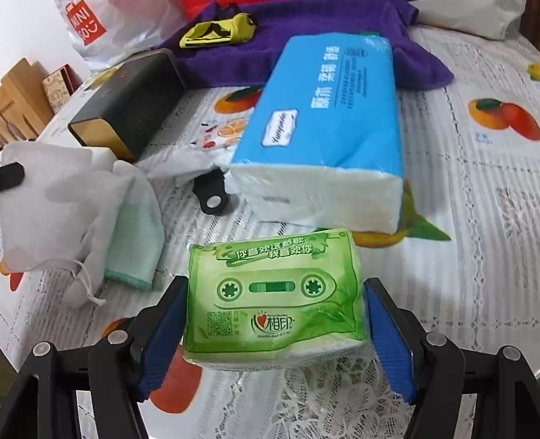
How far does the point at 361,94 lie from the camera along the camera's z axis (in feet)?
0.464

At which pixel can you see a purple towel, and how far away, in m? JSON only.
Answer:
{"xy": [279, 23], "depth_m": 0.361}

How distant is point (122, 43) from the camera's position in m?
0.406

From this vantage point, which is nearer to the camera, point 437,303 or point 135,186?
point 437,303

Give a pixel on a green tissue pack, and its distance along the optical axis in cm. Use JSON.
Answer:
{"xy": [272, 298], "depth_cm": 10.3}

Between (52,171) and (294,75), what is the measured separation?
185 mm

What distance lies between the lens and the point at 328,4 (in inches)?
12.83

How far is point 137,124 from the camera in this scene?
24.2cm

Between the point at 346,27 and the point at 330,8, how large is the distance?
0.055 meters

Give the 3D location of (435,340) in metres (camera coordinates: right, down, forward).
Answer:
(0.050, 0.037, 0.070)

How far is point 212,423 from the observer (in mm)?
122

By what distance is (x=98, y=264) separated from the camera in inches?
6.77

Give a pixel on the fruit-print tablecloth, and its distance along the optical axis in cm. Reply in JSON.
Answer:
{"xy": [501, 180], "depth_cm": 15.3}

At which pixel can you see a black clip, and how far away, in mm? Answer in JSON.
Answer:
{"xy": [212, 197], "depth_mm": 198}

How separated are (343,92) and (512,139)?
16.5 centimetres

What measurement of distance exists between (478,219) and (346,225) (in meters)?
0.089

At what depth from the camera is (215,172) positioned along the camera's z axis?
211 mm

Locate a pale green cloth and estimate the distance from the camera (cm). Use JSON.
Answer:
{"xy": [135, 245], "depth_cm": 18.3}

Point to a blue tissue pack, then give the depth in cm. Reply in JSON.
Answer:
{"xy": [325, 134], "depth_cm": 13.2}

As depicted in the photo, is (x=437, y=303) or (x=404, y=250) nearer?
(x=437, y=303)

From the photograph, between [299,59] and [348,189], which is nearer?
[348,189]

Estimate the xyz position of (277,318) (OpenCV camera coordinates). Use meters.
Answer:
(0.002, 0.036, 0.100)

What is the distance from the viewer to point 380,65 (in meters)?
0.157
